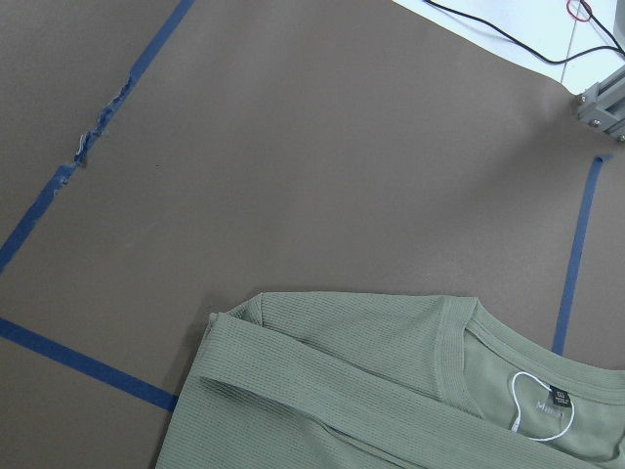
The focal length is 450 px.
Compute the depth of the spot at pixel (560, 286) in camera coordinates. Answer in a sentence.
The spot at pixel (560, 286) is at a depth of 38.0 cm.

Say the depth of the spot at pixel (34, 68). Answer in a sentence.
The camera is separated from the spot at pixel (34, 68) by 33.8 cm.

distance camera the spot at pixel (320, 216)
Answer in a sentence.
The distance between the lens and the spot at pixel (320, 216) is 35.2 cm.

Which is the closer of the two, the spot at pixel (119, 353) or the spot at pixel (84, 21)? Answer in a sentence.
Looking at the spot at pixel (119, 353) and the spot at pixel (84, 21), what sits nearer the lens is the spot at pixel (119, 353).

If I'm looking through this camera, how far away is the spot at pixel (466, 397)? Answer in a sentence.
From the viewpoint of this photo, the spot at pixel (466, 397) is 33.2 cm away.

